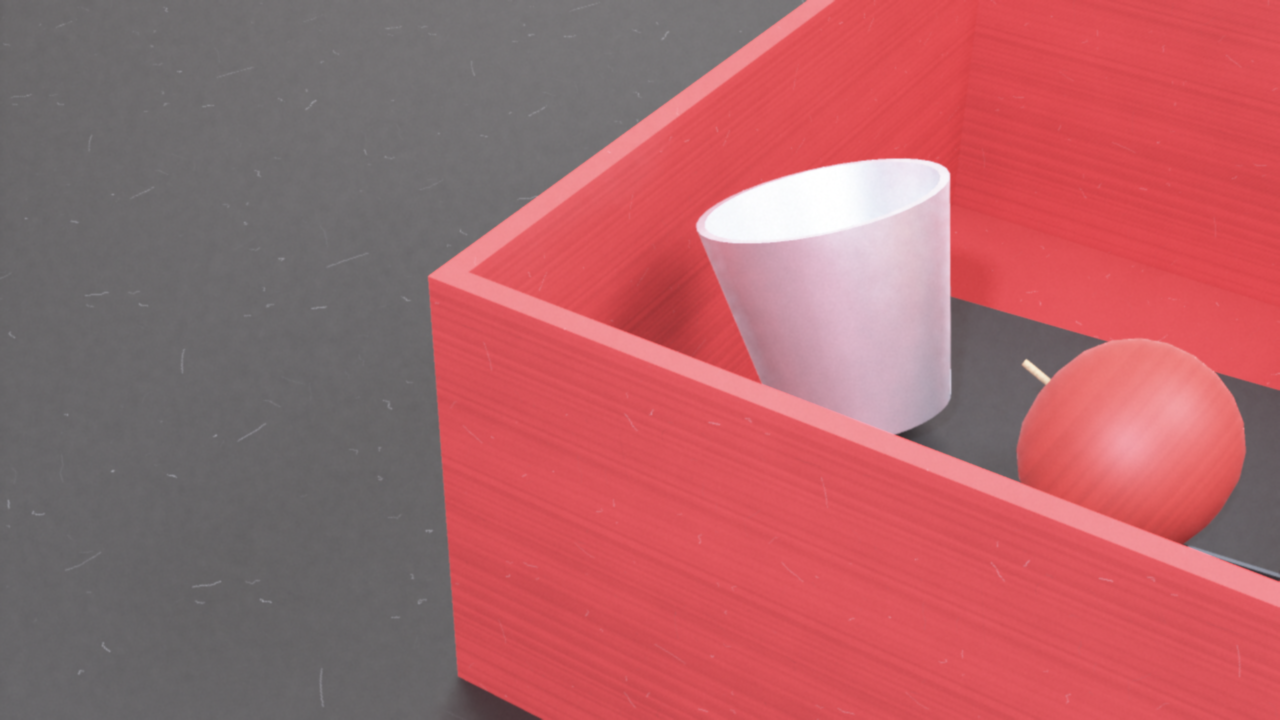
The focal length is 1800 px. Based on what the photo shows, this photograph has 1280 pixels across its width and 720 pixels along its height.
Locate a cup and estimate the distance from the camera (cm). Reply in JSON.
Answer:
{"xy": [843, 286], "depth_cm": 56.8}

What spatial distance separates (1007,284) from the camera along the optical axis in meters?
0.84

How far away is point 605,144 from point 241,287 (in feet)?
0.71

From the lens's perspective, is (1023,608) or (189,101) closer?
(1023,608)

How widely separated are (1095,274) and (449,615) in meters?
0.37

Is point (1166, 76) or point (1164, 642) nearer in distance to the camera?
point (1164, 642)

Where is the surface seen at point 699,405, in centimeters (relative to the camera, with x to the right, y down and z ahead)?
(1.7, 1.3, 50.4)

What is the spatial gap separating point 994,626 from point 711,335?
248 mm

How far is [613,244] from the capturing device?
2.017 ft

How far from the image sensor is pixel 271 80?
101.2 centimetres

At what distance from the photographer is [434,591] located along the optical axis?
26.62 inches

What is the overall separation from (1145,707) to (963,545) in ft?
0.20

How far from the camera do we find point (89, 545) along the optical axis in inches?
27.39

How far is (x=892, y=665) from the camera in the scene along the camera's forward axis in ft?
1.68

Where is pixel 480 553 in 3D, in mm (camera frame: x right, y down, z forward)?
(-53, 64, 597)

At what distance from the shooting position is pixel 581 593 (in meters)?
0.58

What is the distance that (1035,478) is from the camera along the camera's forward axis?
1.840 ft

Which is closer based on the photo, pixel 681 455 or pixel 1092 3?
pixel 681 455
